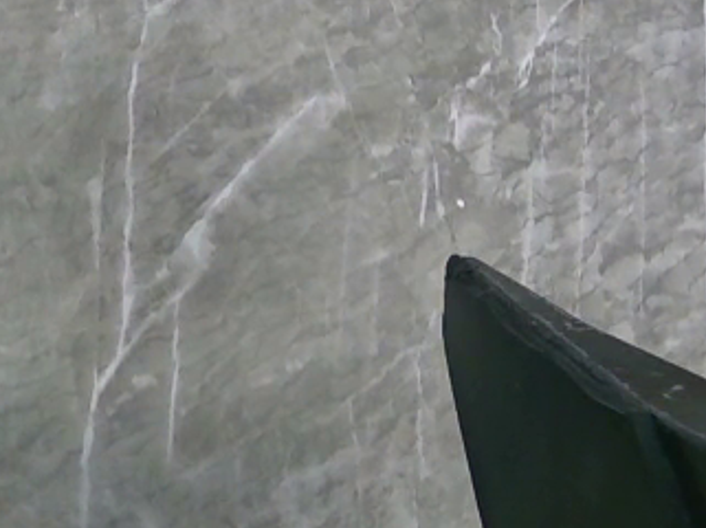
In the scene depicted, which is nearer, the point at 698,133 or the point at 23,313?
the point at 23,313

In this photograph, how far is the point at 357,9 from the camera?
37.4 cm

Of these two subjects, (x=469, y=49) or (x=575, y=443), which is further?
(x=469, y=49)

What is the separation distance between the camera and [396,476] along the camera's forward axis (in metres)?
0.358

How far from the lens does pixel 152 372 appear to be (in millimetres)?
318

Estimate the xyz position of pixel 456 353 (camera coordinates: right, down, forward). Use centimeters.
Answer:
(1.6, 1.4, 14.5)

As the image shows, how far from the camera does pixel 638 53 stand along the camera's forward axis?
44.2 centimetres

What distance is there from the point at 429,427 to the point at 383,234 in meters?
0.081

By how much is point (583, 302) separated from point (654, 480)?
33.6 cm

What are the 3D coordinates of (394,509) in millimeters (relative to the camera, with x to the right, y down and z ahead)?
(15, 96, 356)

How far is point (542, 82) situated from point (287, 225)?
0.149m

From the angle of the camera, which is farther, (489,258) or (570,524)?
(489,258)

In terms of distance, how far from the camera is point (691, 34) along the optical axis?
46.0cm

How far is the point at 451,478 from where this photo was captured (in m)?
0.369

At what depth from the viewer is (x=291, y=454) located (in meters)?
0.339

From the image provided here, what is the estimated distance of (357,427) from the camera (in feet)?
1.157

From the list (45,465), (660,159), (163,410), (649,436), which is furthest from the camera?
(660,159)

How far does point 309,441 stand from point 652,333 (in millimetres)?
177

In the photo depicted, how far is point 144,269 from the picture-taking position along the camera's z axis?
32.0 cm

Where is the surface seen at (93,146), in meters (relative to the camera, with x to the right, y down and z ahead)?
(-0.099, -0.044, 0.316)

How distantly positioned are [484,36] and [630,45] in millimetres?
85

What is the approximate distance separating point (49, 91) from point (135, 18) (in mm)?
47

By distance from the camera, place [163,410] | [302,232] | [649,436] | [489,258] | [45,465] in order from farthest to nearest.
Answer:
[489,258] → [302,232] → [163,410] → [45,465] → [649,436]
